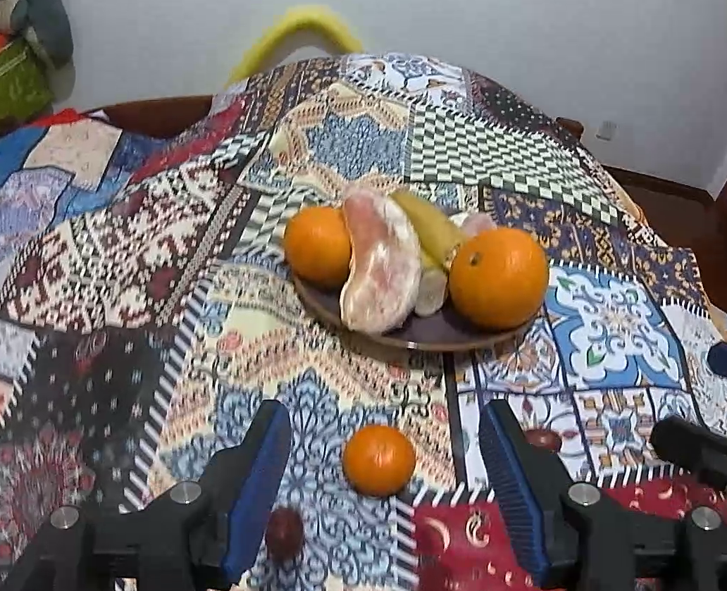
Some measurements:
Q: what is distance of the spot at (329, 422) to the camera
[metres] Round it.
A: 0.24 m
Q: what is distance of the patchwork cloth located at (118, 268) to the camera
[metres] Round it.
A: 0.30 m
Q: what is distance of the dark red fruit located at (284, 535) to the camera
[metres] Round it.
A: 0.19 m
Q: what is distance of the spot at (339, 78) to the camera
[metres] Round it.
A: 0.58 m
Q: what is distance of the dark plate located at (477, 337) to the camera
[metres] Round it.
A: 0.27 m
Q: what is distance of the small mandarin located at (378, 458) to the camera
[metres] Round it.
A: 0.20 m
